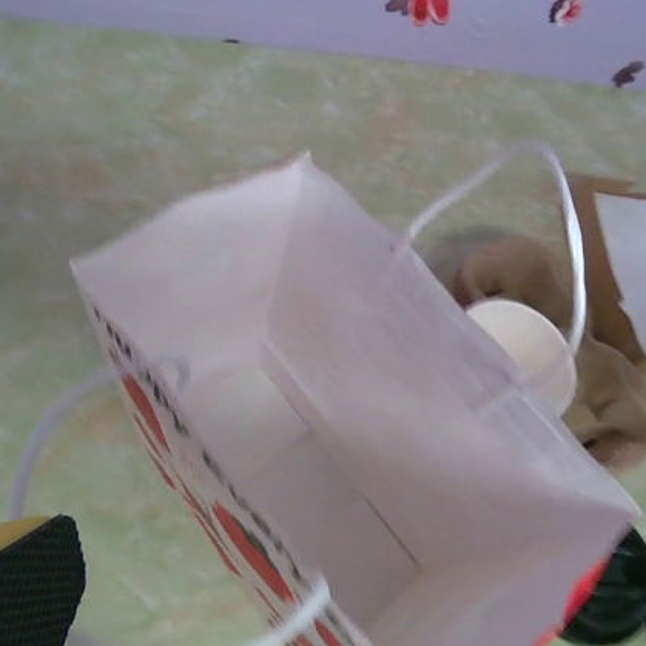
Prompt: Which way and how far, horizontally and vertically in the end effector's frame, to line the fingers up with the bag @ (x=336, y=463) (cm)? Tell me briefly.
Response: You'd move 3.0 centimetres left and 25.9 centimetres down.

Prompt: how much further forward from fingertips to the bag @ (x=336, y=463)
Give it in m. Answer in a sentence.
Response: Only counting the approach direction, the bag @ (x=336, y=463) is forward of the fingertip plane by 0.295 metres.

